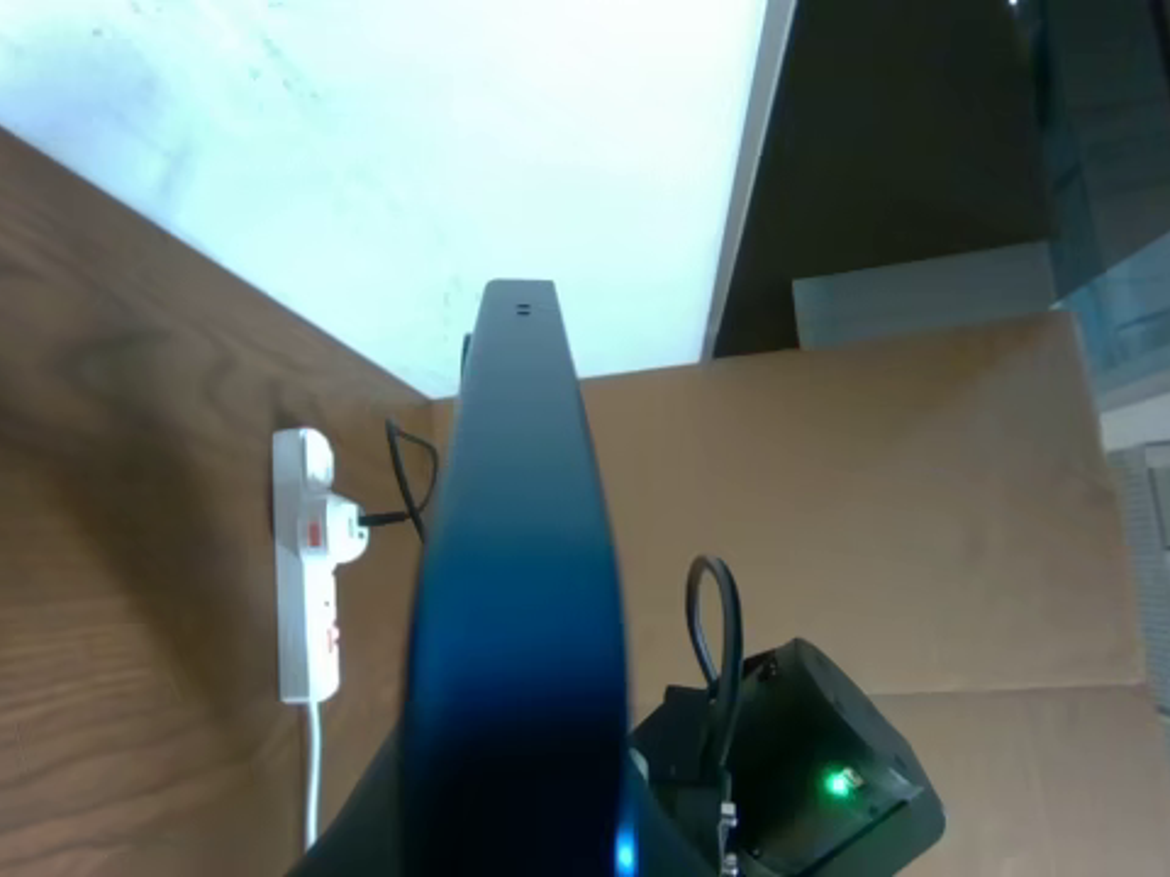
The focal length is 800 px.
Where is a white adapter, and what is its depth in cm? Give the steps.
Pixel: (322, 537)
Edges: (320, 434), (320, 700)
Size in the image = 700 − 434 = 266 px
Real size ≈ 20.3 cm
Distance = focal length × real size ÷ size in the image = 800 × 20.3 ÷ 266 = 61.1 cm
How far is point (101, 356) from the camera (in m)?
0.426
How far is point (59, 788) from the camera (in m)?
0.362
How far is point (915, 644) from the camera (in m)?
0.887
